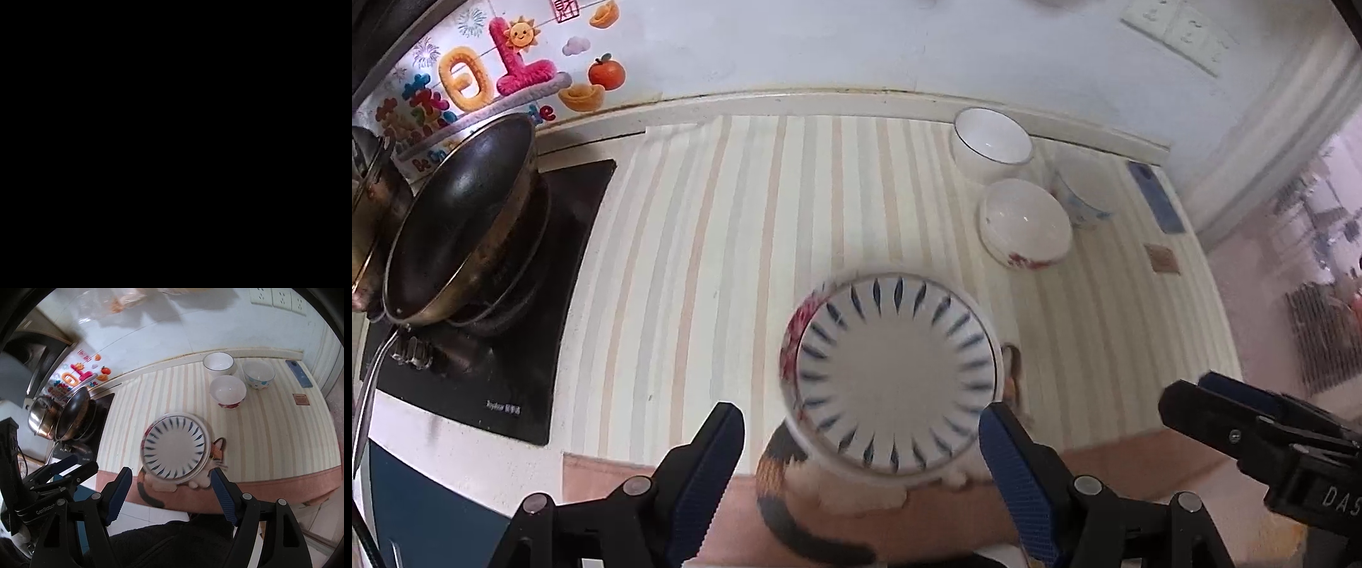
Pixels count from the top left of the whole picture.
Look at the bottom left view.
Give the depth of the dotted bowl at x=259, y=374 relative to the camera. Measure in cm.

37.8 cm

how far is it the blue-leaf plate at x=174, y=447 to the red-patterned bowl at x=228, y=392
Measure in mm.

252 mm

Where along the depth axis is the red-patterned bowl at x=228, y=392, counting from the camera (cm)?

40.2 cm

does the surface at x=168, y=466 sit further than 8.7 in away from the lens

yes

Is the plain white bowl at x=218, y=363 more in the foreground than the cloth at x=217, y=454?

no

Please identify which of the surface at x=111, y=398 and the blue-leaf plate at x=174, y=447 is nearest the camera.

the blue-leaf plate at x=174, y=447

